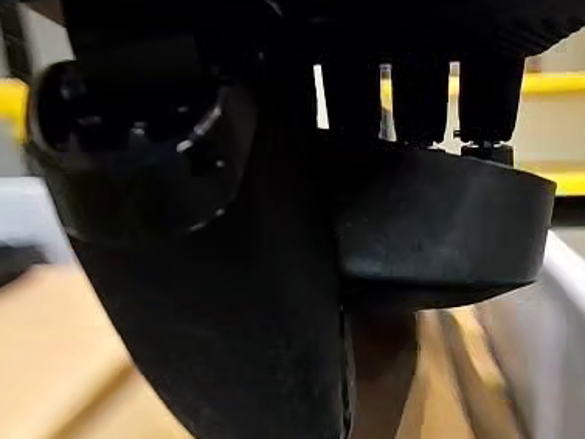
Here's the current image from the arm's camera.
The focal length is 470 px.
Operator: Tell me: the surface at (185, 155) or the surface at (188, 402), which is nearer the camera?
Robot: the surface at (185, 155)
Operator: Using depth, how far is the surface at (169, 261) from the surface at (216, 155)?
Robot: 0.7 in
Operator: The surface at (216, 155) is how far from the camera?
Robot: 2.7 in
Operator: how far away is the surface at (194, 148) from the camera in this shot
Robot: 2.6 in
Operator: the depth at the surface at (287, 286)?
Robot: 3.3 in
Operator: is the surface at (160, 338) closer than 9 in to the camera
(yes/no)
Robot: yes
